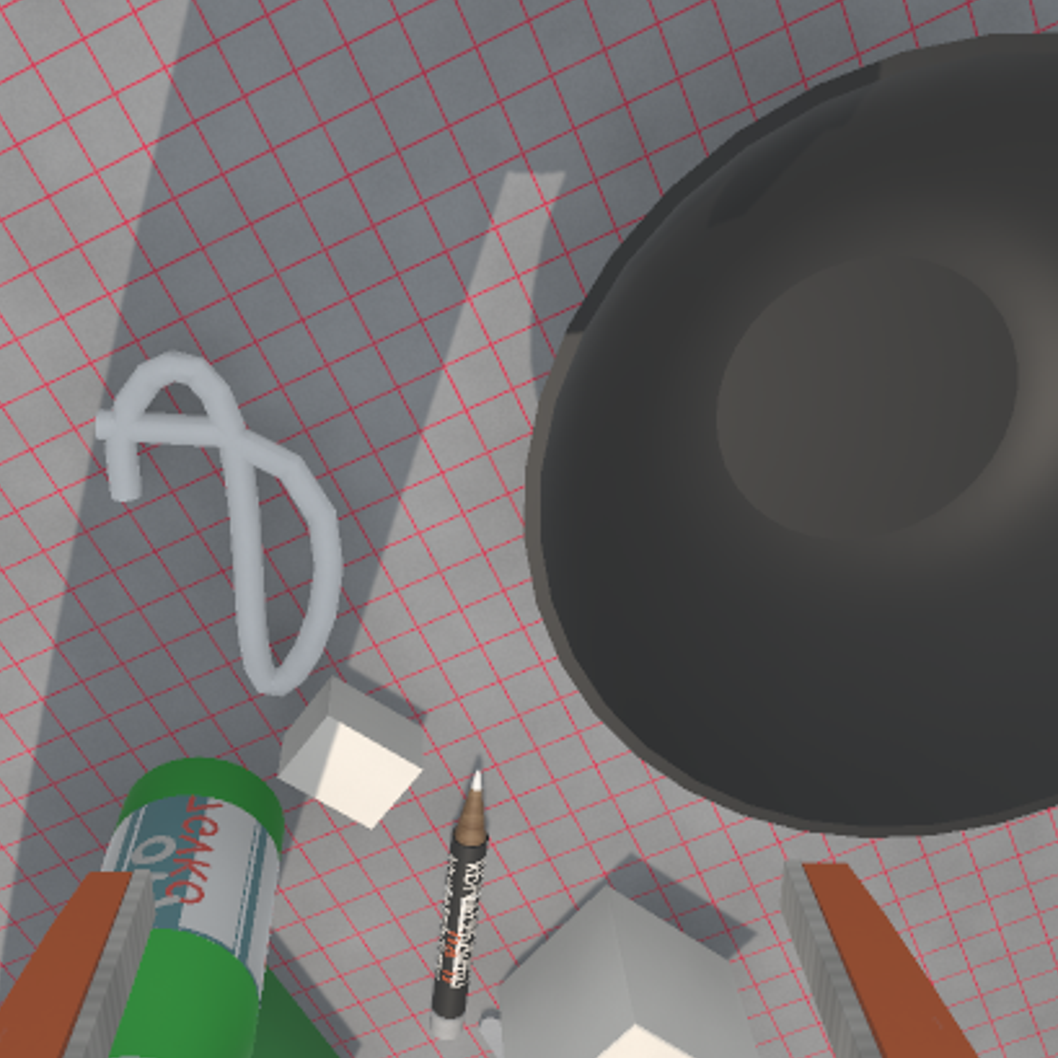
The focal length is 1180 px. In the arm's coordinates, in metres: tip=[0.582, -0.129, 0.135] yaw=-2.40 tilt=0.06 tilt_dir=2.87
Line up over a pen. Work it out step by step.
Pen: at (459, 917)
Where the gripper would land: (438, 413)
Offset right in the picture: about 0.003 m
Offset up in the picture: about -0.138 m
Picture right, in the arm's axes = (cos(yaw), sin(yaw)) = (cos(-2.40), sin(-2.40)) = (-0.737, -0.675)
Picture up, in the arm's axes = (-sin(yaw), cos(yaw)) = (0.675, -0.737)
Move = offset right * picture right + offset up * picture up = 0.003 * (-0.737, -0.675) + (-0.138) * (0.675, -0.737) = (-0.095, 0.100) m
Goal = tip + move = (0.582, -0.129) + (-0.095, 0.100) = (0.487, -0.029) m
Length of the move = sqrt((-0.095)^2 + 0.100^2) = 0.138 m
Lined up before the move (within 0.02 m)? 0.138 >= 0.02, so no
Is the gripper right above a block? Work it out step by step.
Block: at (350, 754)
Where the gripper would land: (438, 413)
Offset right in the picture: about -0.023 m
Offset up in the picture: about -0.080 m
Picture right, in the arm's axes = (cos(yaw), sin(yaw)) = (cos(-2.40), sin(-2.40)) = (-0.737, -0.675)
Picture up, in the arm's axes = (-sin(yaw), cos(yaw)) = (0.675, -0.737)
Move = offset right * picture right + offset up * picture up = -0.023 * (-0.737, -0.675) + (-0.080) * (0.675, -0.737) = (-0.037, 0.074) m
Goal = tip + move = (0.582, -0.129) + (-0.037, 0.074) = (0.545, -0.055) m
Length of the move = sqrt((-0.037)^2 + 0.074^2) = 0.083 m
Lined up (within 0.02 m)? 0.083 >= 0.02, so no
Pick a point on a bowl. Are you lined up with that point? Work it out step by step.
Bowl: at (929, 441)
Where the gripper would land: (438, 413)
Offset right in the picture: about 0.111 m
Offset up in the picture: about -0.009 m
Picture right, in the arm's axes = (cos(yaw), sin(yaw)) = (cos(-2.40), sin(-2.40)) = (-0.737, -0.675)
Picture up, in the arm's axes = (-sin(yaw), cos(yaw)) = (0.675, -0.737)
Move = offset right * picture right + offset up * picture up = 0.111 * (-0.737, -0.675) + (-0.009) * (0.675, -0.737) = (-0.088, -0.068) m
Goal = tip + move = (0.582, -0.129) + (-0.088, -0.068) = (0.494, -0.197) m
Length of the move = sqrt((-0.088)^2 + (-0.068)^2) = 0.111 m
Lined up (within 0.02 m)? 0.111 >= 0.02, so no
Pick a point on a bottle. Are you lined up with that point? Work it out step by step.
Bottle: at (200, 924)
Where the gripper would land: (438, 413)
Offset right in the picture: about -0.054 m
Offset up in the picture: about -0.094 m
Picture right, in the arm's axes = (cos(yaw), sin(yaw)) = (cos(-2.40), sin(-2.40)) = (-0.737, -0.675)
Picture up, in the arm's axes = (-sin(yaw), cos(yaw)) = (0.675, -0.737)
Move = offset right * picture right + offset up * picture up = -0.054 * (-0.737, -0.675) + (-0.094) * (0.675, -0.737) = (-0.024, 0.106) m
Goal = tip + move = (0.582, -0.129) + (-0.024, 0.106) = (0.558, -0.023) m
Length of the move = sqrt((-0.024)^2 + 0.106^2) = 0.109 m
Lined up (within 0.02 m)? 0.109 >= 0.02, so no
